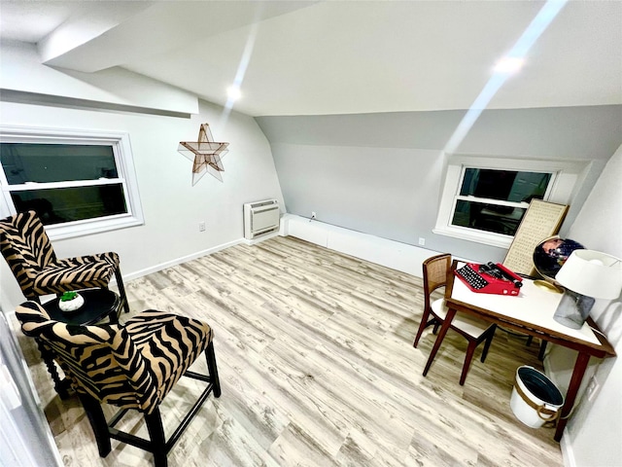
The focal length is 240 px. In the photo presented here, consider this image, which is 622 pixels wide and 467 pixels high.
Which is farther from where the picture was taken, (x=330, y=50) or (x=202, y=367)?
(x=202, y=367)

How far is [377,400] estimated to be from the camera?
1.68 meters

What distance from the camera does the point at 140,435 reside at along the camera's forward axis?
141cm

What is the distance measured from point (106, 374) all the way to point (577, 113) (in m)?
3.20

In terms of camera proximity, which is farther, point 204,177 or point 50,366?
point 204,177

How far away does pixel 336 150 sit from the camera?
327cm

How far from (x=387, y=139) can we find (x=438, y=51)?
4.93ft

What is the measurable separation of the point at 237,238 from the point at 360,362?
2874 mm

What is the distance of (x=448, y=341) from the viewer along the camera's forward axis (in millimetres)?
2207

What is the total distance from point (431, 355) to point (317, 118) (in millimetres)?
2682

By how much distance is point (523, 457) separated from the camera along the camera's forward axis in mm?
1384

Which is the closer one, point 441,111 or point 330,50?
point 330,50

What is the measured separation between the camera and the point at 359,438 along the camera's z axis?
1.45 metres

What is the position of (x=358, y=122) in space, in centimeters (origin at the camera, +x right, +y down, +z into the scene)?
(52, -123, 270)

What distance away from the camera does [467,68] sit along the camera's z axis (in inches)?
53.7

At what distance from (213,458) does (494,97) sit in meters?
2.82

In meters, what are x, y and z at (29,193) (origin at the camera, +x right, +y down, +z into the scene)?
(-2.60, -0.37, 2.24)

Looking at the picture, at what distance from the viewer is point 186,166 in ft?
10.3

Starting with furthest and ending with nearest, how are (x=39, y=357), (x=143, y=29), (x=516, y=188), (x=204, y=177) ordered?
(x=204, y=177)
(x=516, y=188)
(x=39, y=357)
(x=143, y=29)

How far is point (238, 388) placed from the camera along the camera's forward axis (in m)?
1.71

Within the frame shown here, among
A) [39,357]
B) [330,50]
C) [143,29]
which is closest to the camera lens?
[143,29]

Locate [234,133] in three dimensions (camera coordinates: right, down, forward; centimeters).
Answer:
(-112, -146, 356)

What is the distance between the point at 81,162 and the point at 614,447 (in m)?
4.26
